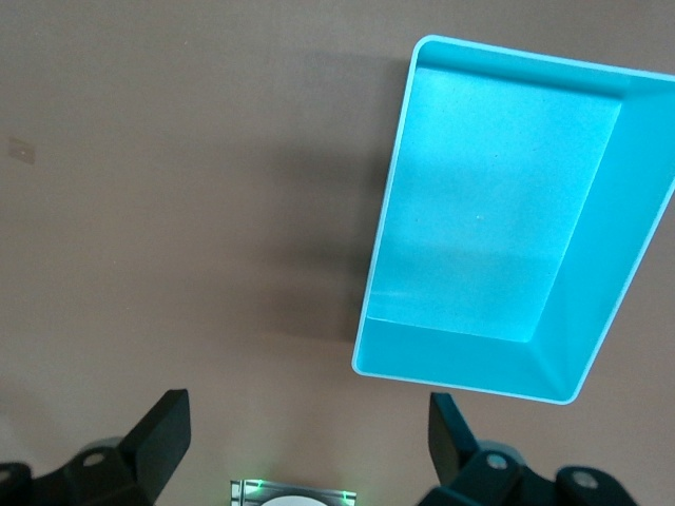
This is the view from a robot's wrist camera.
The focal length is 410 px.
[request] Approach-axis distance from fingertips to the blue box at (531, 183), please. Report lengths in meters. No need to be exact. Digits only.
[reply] 0.30
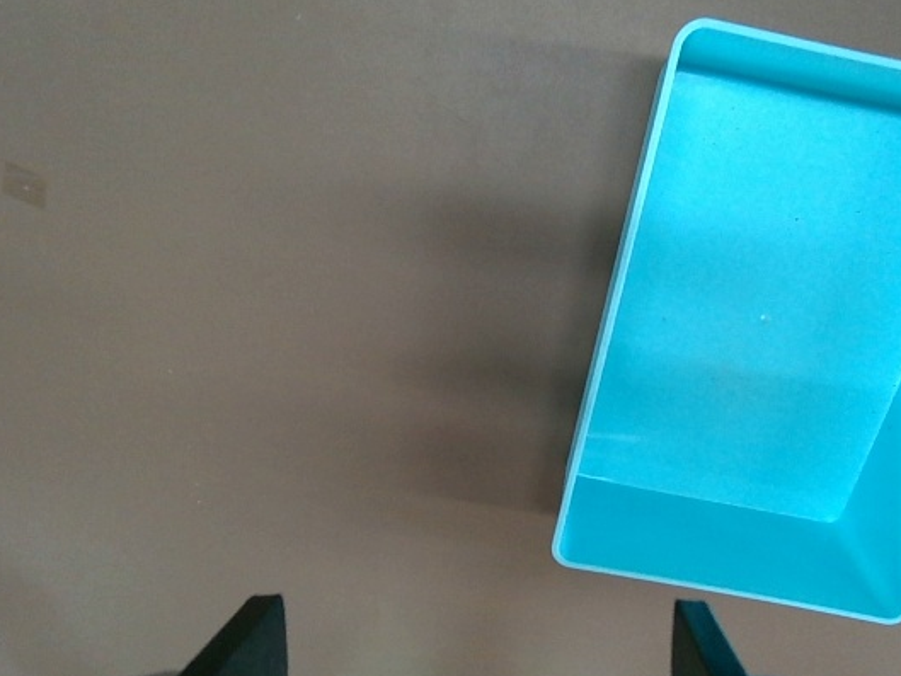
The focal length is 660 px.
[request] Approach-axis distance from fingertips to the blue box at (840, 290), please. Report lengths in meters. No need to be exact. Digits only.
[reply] 0.30
